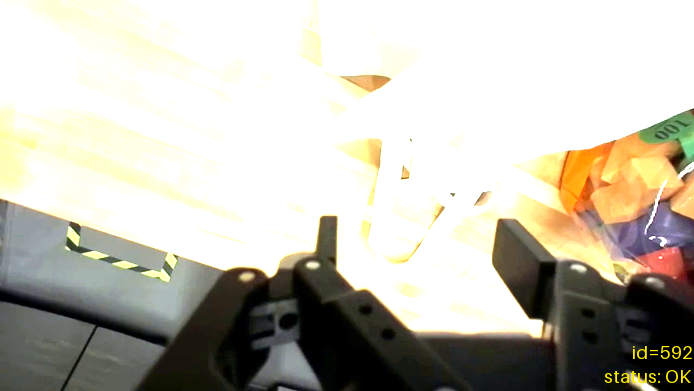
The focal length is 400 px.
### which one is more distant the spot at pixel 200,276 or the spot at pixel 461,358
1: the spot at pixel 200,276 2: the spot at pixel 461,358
1

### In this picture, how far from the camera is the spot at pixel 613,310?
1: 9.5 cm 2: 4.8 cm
1

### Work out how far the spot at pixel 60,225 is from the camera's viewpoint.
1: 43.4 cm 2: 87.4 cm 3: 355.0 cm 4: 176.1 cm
4

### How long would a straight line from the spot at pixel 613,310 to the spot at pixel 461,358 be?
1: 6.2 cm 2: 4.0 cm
2

